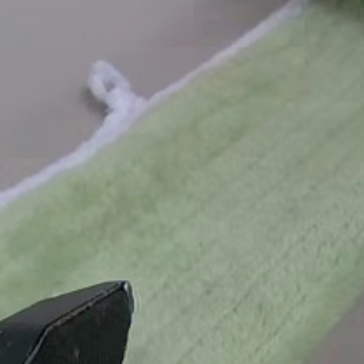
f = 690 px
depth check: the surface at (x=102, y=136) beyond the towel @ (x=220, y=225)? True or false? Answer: True.
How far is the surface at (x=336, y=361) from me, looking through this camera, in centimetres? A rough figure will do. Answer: Roughly 17 centimetres.
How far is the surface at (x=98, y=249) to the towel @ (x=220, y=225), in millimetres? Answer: They're about 36 millimetres apart.
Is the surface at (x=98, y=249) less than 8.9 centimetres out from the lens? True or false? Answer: False.
